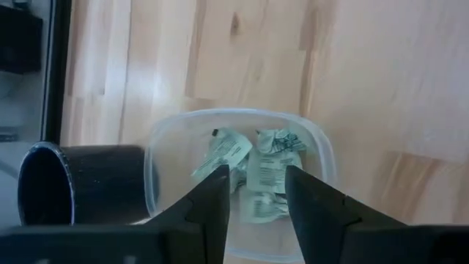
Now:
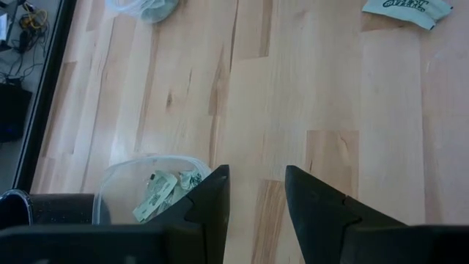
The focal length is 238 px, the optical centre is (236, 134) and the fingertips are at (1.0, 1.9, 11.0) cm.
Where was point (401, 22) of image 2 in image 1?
out of view
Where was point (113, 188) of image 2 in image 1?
[163, 147]
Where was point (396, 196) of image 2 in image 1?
out of view
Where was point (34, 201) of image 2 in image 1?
[71, 158]
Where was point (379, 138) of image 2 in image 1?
out of view
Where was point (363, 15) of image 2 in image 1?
out of view
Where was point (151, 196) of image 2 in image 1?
[214, 158]
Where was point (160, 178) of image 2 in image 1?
[226, 136]
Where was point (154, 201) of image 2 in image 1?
[218, 166]
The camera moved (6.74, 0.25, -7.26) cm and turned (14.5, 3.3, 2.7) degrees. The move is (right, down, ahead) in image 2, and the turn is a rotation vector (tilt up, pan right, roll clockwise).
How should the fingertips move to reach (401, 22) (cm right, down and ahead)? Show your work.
In image 1: out of view, so can't triangulate
Depth by eye ≈ 20.0 cm
Right of the camera ≈ 14.0 cm
Down from the camera ≈ -9.5 cm
Offset = (right, down, depth) − fingertips = (14.0, -9.5, 20.0) − (1.0, 1.9, 11.0) = (13.0, -11.4, 9.0) cm
Would the fingertips close on that exact spot? no
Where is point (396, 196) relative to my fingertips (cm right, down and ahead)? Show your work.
In image 1: out of view, so can't triangulate
Depth by eye ≈ 17.9 cm
Right of the camera ≈ 12.2 cm
Down from the camera ≈ 4.8 cm
Offset = (right, down, depth) − fingertips = (12.2, 4.8, 17.9) − (1.0, 1.9, 11.0) = (11.2, 2.9, 6.9) cm
Would the fingertips close on that exact spot? no
